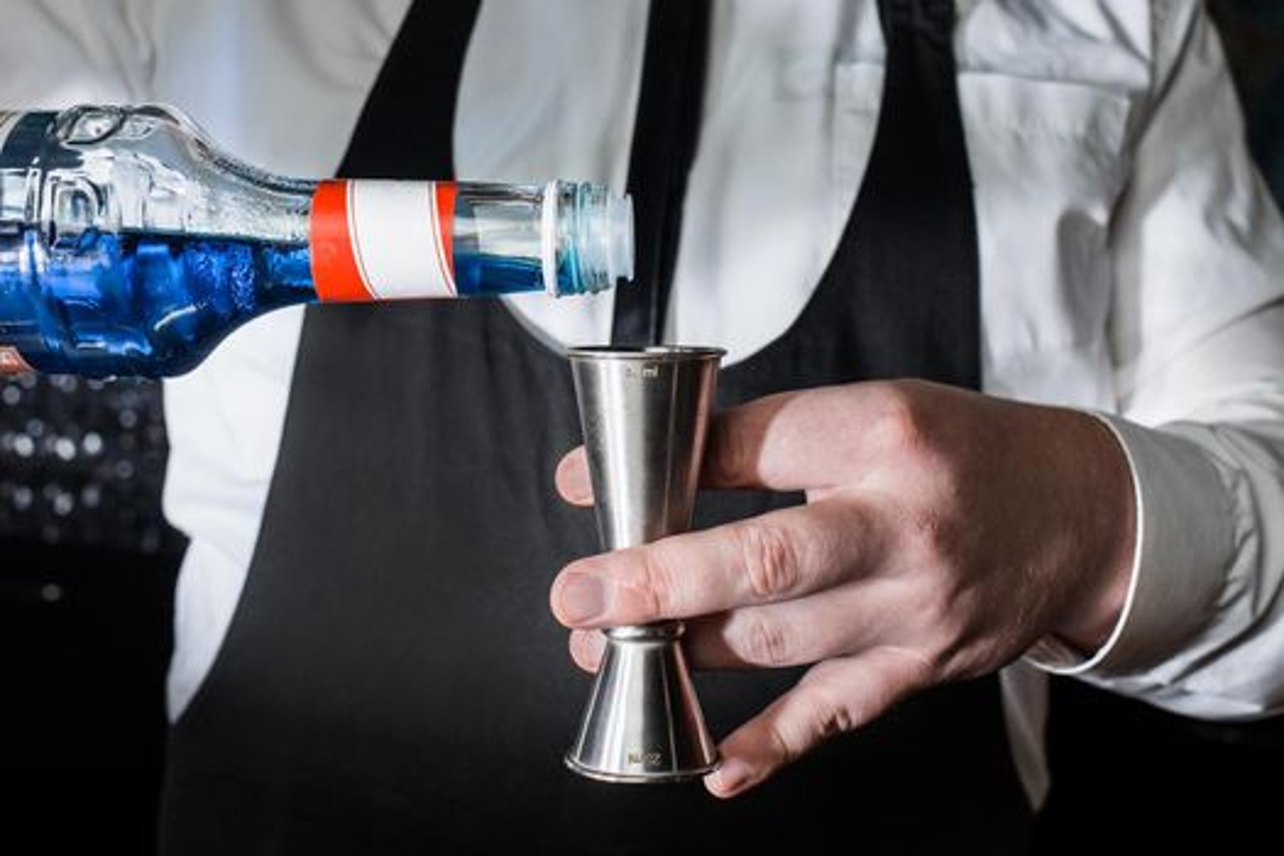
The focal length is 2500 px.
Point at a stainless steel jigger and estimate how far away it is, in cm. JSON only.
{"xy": [629, 514], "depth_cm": 66.4}
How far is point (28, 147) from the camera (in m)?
0.654
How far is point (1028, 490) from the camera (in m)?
0.745
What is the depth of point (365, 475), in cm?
90.6
